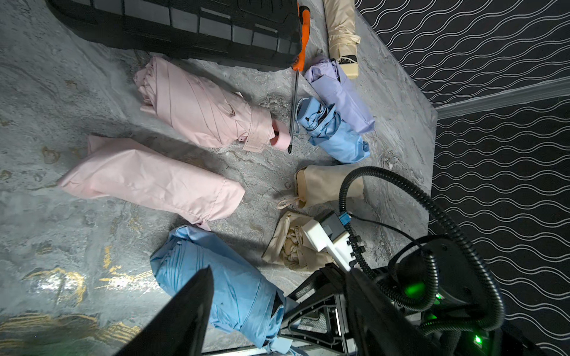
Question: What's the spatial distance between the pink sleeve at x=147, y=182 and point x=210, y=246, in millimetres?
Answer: ~103 mm

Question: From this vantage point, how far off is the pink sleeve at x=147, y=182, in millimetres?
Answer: ~210 mm

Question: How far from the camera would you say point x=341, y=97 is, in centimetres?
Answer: ~39 cm

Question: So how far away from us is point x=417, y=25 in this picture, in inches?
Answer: ~22 in

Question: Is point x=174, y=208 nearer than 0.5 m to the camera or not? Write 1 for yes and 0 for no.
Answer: 1

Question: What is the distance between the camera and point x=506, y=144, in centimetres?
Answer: ~66 cm

